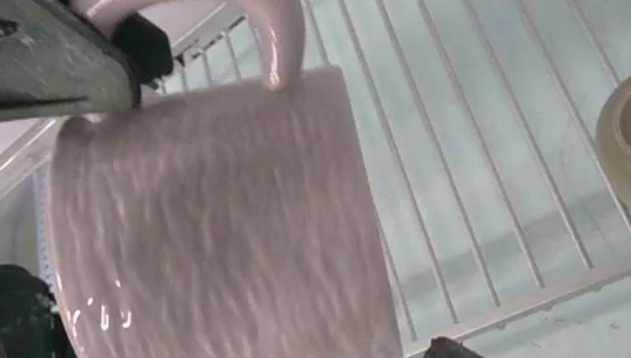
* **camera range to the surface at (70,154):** 0.19 m
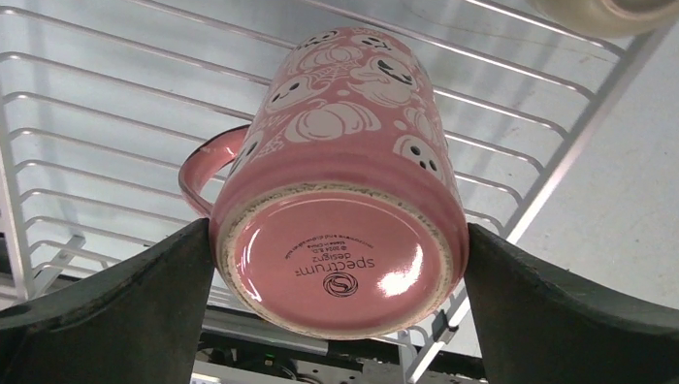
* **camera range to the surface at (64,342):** 0.07 m
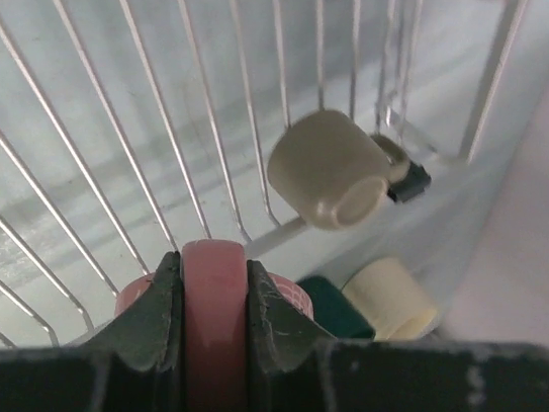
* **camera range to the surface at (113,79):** 0.23 m
